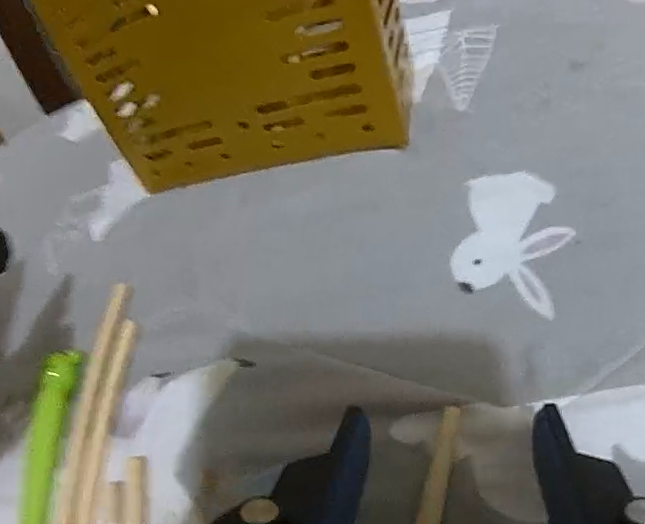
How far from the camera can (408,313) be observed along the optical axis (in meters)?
0.159

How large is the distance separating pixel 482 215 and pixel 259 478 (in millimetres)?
118

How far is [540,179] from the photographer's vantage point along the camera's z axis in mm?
177

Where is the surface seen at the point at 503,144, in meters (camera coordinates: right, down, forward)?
(0.074, -0.050, 0.197)

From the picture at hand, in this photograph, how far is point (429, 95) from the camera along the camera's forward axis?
0.785ft

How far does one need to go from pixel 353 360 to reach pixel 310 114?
0.115 meters

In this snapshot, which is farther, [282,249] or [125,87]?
[125,87]

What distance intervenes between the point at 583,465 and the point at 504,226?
10.5cm

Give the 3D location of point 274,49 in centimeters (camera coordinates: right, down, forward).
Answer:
(-2.3, -8.7, 19.6)

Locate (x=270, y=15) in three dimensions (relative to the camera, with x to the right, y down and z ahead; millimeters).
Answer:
(-25, -98, 185)

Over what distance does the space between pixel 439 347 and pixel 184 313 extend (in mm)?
103

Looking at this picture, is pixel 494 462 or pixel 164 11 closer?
pixel 494 462

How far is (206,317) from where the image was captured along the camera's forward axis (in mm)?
190

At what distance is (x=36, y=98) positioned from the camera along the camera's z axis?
1.526 meters

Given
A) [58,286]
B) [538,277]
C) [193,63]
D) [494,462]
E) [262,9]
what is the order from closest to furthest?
[494,462] → [538,277] → [262,9] → [193,63] → [58,286]

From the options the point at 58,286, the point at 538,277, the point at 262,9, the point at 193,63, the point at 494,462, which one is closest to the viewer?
the point at 494,462

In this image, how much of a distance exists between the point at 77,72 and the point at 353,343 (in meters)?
0.188

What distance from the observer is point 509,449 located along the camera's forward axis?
0.119 m

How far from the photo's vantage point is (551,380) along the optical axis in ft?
0.416

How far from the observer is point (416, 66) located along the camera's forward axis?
260 millimetres

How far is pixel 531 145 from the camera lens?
191 mm

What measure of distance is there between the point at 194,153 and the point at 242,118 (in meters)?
0.036

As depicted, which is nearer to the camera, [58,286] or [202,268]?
[202,268]
